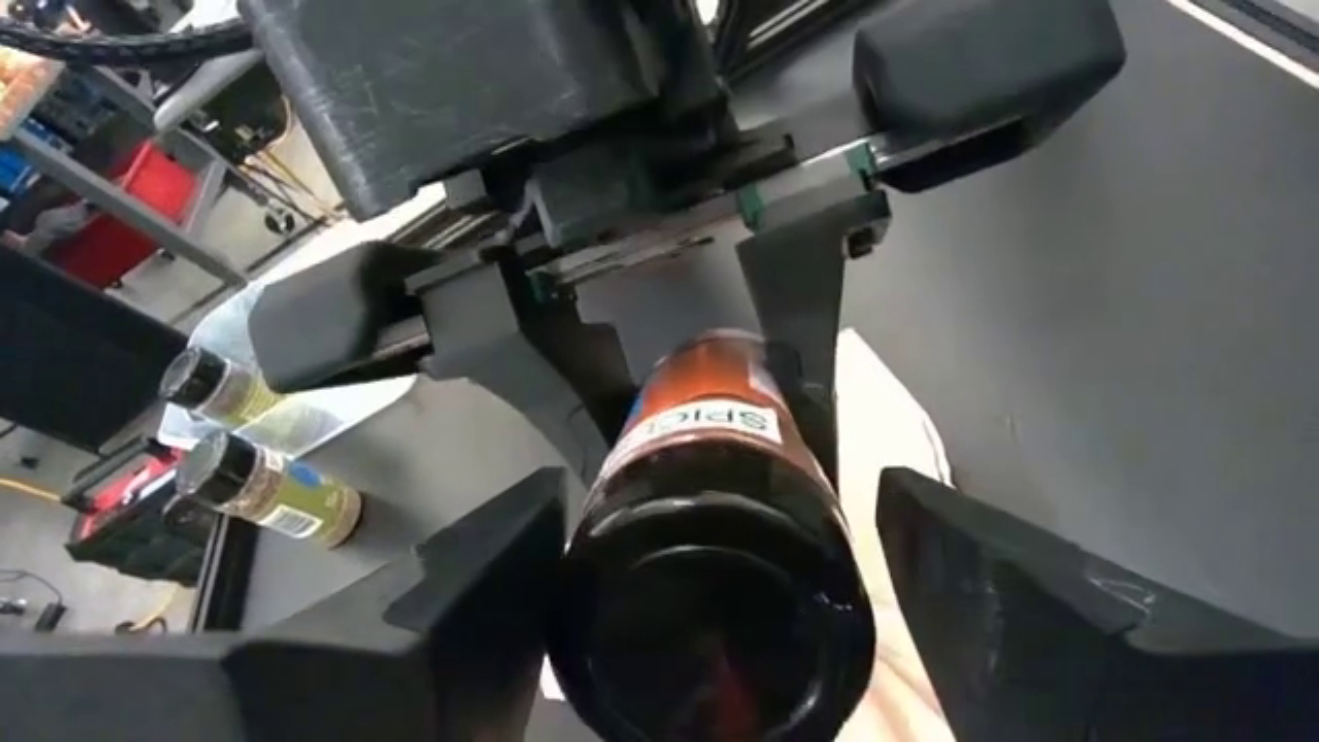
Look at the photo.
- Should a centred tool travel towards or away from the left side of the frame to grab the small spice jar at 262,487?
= towards
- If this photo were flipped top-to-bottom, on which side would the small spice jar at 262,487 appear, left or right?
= left
